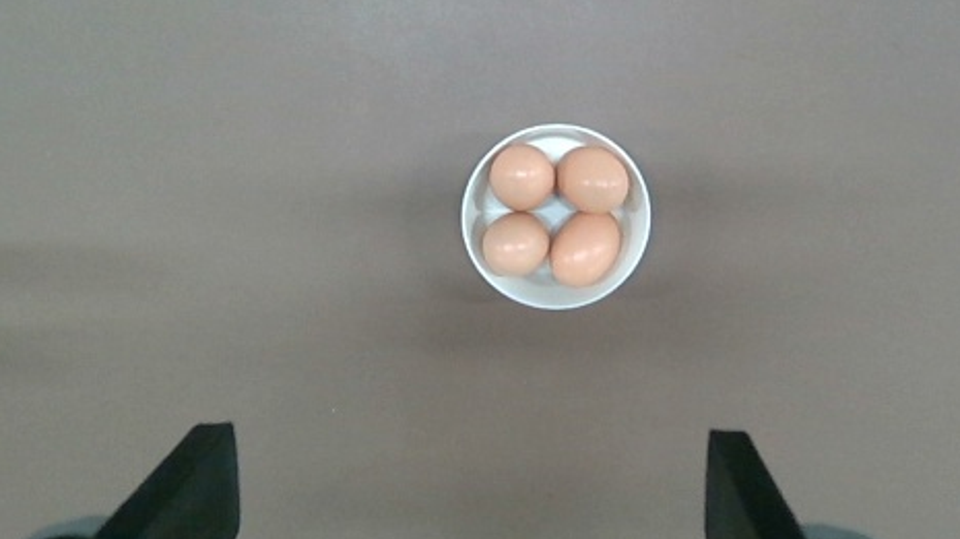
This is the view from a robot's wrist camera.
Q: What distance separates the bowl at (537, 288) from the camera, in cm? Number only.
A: 52.0
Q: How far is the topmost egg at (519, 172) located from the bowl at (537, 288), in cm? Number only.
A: 8.0
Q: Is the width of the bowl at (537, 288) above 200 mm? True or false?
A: false
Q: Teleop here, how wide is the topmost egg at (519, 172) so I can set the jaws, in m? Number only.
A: 0.040
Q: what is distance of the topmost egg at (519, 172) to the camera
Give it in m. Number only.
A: 0.496
